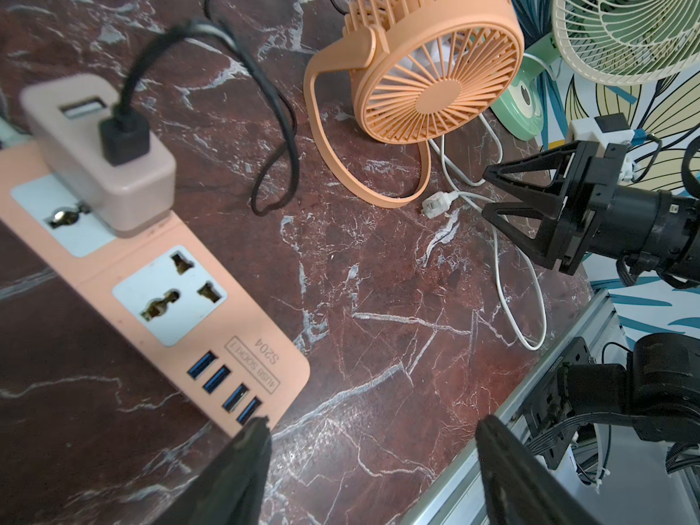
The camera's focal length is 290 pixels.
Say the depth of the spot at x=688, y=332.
approximately 48.2 centimetres

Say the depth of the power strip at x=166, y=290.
approximately 14.5 centimetres

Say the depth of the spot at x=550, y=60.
approximately 46.0 centimetres

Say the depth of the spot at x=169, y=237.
approximately 15.1 centimetres

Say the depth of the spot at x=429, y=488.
approximately 22.9 centimetres

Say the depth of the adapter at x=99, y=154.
approximately 10.5 centimetres

